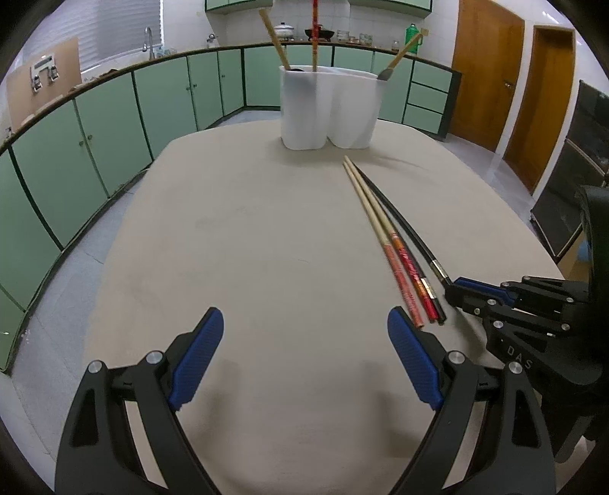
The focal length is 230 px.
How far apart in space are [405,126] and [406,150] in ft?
0.488

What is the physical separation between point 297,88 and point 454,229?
25.0 centimetres

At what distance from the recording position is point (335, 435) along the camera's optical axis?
10.2cm

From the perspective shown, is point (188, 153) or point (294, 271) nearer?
point (294, 271)

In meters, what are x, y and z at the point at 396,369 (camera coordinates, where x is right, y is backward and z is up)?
(0.058, -0.129, -0.077)

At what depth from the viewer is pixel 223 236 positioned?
0.201 m

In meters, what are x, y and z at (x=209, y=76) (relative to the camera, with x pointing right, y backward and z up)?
(-0.807, -1.423, 1.437)

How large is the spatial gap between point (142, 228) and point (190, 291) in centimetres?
11.3

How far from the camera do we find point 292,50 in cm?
159.7

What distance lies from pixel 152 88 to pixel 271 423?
1729mm

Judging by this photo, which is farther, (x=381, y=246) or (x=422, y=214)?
(x=422, y=214)

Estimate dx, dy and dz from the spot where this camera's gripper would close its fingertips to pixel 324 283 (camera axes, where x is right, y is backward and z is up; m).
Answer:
(0.013, -0.042, 0.010)

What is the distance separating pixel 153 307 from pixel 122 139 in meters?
1.444

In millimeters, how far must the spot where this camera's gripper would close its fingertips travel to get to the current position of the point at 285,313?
30

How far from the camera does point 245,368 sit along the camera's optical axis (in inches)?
5.06

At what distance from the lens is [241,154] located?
12.15 inches

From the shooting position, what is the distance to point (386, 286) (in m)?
0.172

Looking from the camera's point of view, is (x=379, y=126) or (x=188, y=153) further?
(x=379, y=126)

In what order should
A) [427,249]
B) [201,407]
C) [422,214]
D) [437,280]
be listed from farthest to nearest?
1. [422,214]
2. [427,249]
3. [437,280]
4. [201,407]

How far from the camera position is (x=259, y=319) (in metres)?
0.152

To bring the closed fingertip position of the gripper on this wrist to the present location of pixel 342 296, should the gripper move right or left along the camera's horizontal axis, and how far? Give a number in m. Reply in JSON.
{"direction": "right", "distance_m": 0.027}

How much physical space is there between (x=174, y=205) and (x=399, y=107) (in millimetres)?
2232

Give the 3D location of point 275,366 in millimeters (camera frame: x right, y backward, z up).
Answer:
(-19, -131, -71)

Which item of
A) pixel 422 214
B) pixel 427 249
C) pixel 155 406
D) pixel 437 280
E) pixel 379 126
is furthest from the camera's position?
pixel 379 126

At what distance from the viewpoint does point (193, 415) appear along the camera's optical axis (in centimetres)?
10.3

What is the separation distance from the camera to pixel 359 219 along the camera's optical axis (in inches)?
8.75

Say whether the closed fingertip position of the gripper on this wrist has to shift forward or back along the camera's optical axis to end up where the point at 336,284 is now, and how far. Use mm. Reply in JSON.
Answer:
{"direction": "forward", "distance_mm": 42}
